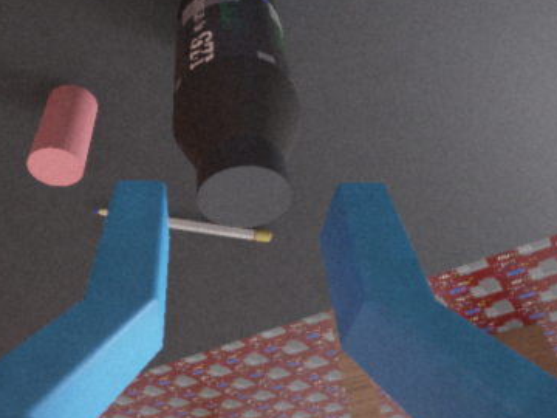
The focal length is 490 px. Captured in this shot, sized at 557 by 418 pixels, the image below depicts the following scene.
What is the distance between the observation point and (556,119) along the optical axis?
30.6 cm

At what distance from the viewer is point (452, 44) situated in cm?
25.4

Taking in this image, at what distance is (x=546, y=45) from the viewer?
263mm

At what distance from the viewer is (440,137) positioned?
1.001ft

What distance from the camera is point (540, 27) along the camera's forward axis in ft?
0.83

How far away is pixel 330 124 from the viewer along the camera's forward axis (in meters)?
0.29

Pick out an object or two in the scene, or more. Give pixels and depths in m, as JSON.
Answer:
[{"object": "pencil", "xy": [212, 228], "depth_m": 0.339}, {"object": "cylinder", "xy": [64, 137], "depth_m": 0.216}, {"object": "bottle", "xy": [235, 101], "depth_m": 0.155}]

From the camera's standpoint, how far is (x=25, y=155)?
27.4 cm

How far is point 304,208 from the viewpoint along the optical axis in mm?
344
